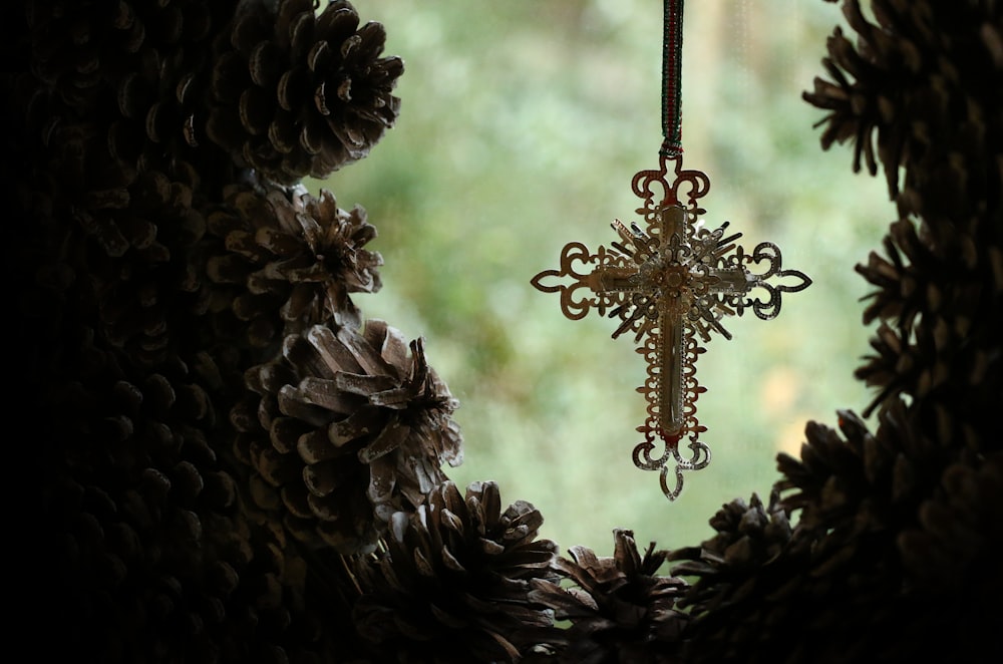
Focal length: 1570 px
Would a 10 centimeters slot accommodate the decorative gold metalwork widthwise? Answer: Yep
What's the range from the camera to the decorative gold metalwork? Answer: Approximately 46.1 centimeters
